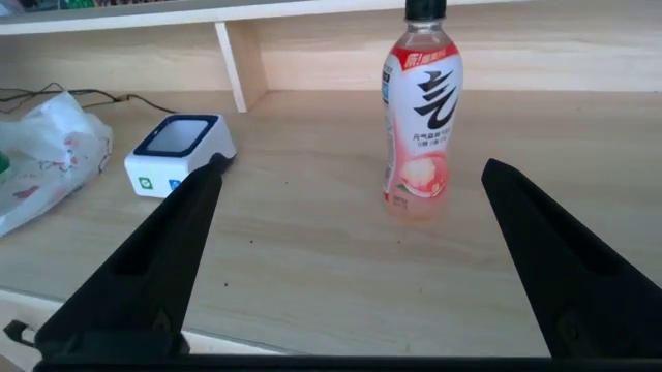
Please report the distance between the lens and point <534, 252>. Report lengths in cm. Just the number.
9.3
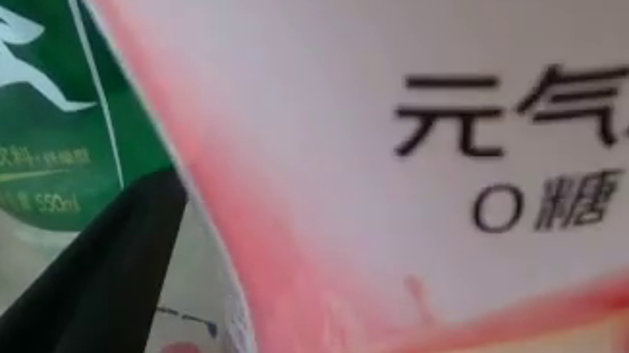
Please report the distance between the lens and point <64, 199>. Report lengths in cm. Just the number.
14.4
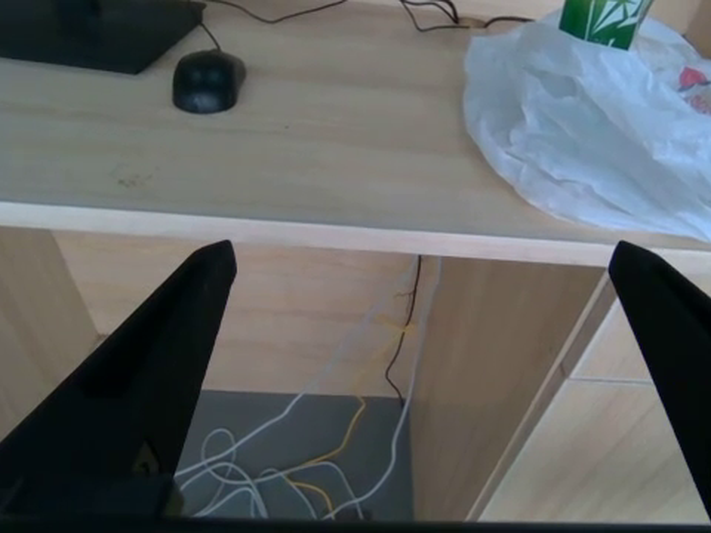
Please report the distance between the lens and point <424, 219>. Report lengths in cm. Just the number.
30.4
